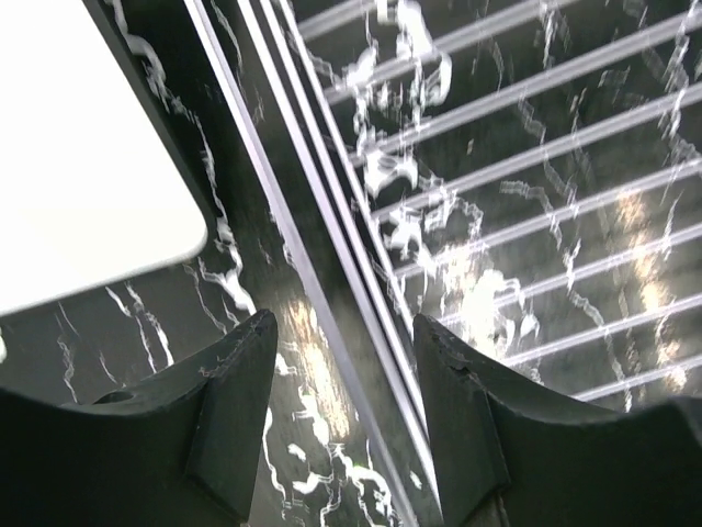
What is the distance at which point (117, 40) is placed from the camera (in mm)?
156

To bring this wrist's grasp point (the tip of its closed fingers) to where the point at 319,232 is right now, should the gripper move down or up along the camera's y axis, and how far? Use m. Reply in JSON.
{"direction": "up", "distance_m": 0.038}

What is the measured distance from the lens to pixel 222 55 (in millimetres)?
217

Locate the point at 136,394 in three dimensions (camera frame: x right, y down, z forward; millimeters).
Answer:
(-39, 23, 77)

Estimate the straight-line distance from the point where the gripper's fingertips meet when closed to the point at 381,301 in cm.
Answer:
8.1

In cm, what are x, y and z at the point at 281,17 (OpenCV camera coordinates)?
(-3.6, -12.6, 21.3)

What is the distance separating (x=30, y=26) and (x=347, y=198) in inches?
5.55

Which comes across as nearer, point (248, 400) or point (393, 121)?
point (248, 400)

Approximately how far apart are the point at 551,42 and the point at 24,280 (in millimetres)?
287

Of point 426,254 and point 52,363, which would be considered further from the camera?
point 52,363

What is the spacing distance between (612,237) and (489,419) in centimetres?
18.5

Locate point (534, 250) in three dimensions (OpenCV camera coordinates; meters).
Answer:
(0.094, -0.009, 0.220)

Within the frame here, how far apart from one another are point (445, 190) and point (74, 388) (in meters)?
0.239

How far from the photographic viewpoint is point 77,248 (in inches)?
8.14

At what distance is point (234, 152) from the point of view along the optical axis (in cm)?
22.3

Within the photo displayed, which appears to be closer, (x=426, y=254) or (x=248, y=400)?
(x=248, y=400)

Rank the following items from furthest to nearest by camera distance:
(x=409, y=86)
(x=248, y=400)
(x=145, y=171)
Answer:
1. (x=409, y=86)
2. (x=145, y=171)
3. (x=248, y=400)

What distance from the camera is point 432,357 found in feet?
0.397

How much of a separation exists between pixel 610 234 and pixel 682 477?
211 millimetres

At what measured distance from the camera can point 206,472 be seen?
0.253 feet

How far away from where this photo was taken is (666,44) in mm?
204

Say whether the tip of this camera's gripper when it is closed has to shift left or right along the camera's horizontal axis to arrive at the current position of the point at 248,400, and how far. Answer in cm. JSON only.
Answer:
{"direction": "left", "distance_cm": 2.4}

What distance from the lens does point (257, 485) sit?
24.8cm

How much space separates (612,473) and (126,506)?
6.0 cm

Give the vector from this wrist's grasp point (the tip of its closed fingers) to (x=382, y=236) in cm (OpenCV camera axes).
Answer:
(1.7, -3.5, 7.5)

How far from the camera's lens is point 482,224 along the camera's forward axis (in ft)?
0.723

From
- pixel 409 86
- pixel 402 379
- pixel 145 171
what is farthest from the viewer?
pixel 402 379
